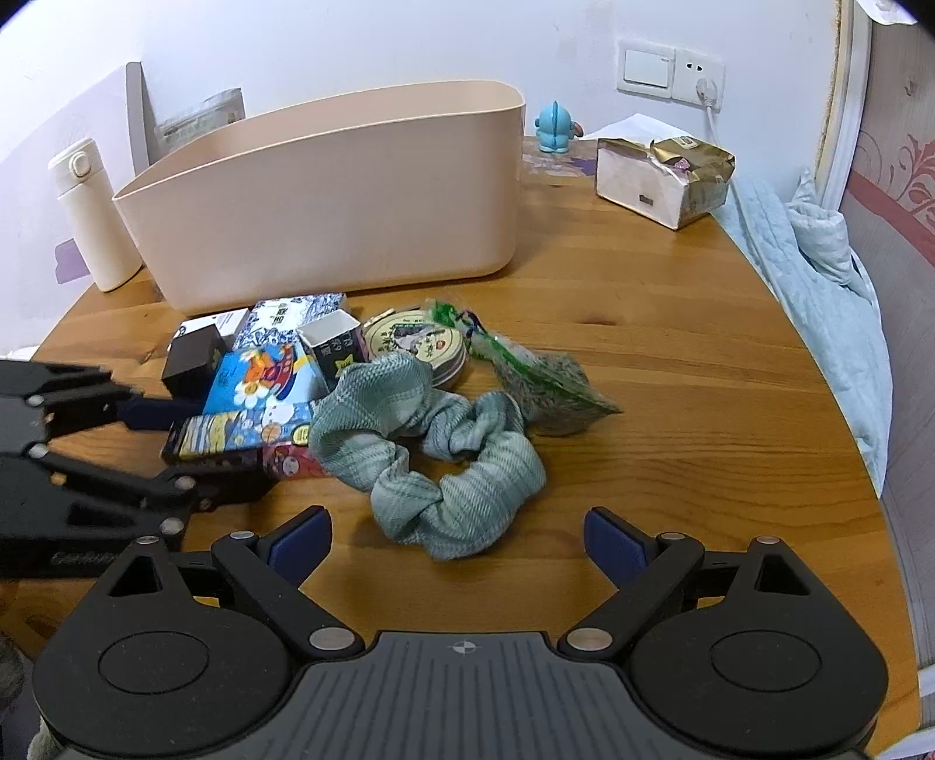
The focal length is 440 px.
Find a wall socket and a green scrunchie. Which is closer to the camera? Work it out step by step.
Wall socket: pixel (686, 90), depth ~ 45.7 cm
Green scrunchie: pixel (381, 399), depth ~ 14.7 cm
Comparison: 14.7 < 45.7
Answer: green scrunchie
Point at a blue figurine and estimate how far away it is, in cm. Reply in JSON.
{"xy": [556, 127], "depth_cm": 46.6}
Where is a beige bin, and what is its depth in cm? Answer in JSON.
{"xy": [391, 186], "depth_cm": 22.0}
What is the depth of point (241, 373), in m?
0.21
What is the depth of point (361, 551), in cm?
16.9
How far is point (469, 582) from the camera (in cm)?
15.8
